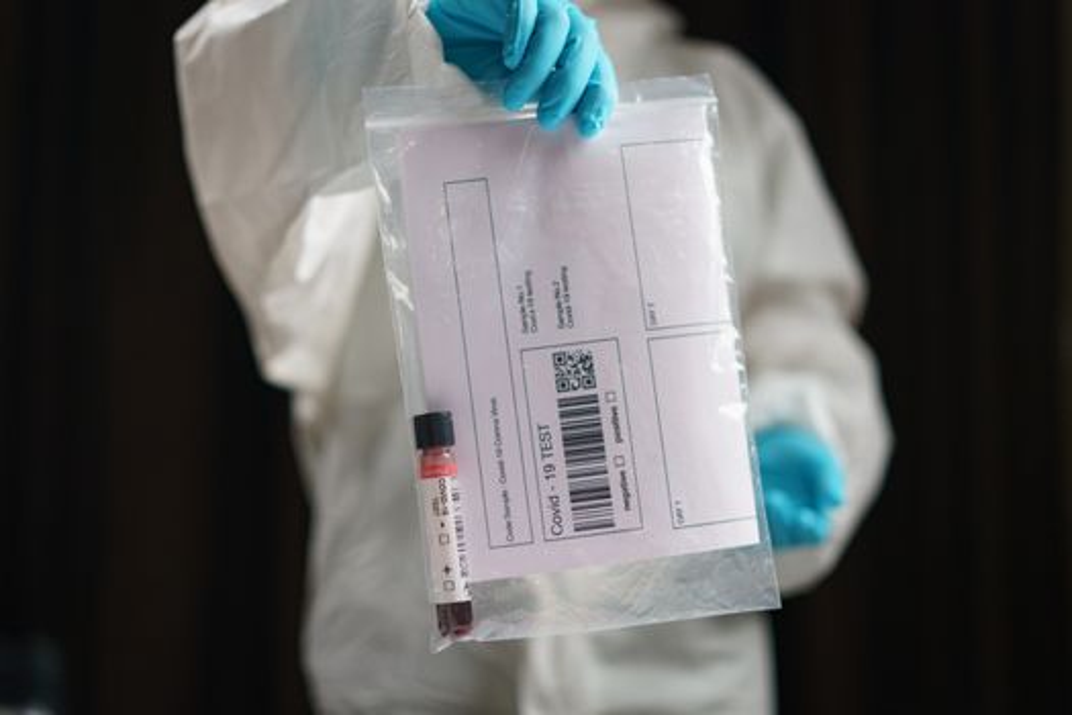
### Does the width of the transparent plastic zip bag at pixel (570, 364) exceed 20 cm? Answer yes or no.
No.

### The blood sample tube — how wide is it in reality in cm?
1.7 cm.

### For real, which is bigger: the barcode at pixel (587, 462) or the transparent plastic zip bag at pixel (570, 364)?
The transparent plastic zip bag.

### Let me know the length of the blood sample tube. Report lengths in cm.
10.5 cm.

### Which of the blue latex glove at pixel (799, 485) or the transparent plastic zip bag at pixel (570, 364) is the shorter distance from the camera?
The transparent plastic zip bag.

